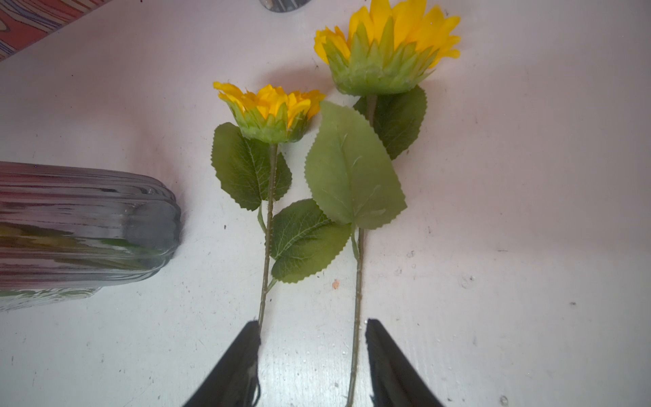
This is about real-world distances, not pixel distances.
Euclidean distance the spot at pixel (544, 367) to the spot at pixel (474, 371) = 1.6 inches
deeper object, the spot at pixel (344, 393) vs the spot at pixel (94, 147) = the spot at pixel (94, 147)
more distant of the spot at pixel (544, 367) / the spot at pixel (114, 93) = the spot at pixel (114, 93)
the spot at pixel (344, 393) ↔ the spot at pixel (466, 108) distance = 9.0 inches
the spot at pixel (474, 371) camera distance = 6.2 inches
depth reading for the spot at pixel (466, 108) = 6.9 inches
distance camera to the spot at pixel (161, 275) = 9.8 inches
